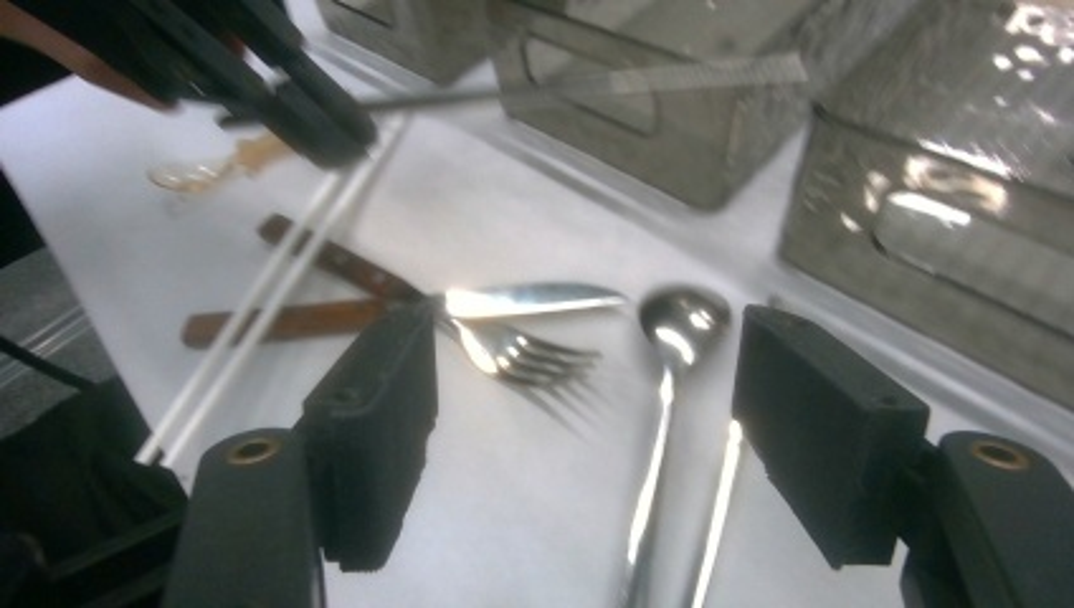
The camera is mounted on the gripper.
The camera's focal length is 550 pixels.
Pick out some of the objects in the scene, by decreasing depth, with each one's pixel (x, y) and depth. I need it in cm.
thin metal utensil: [196, 178]; 33.6 cm
white chopstick: [338, 193]; 31.3 cm
metal spoon: [682, 325]; 22.8 cm
white chopstick: [720, 510]; 18.6 cm

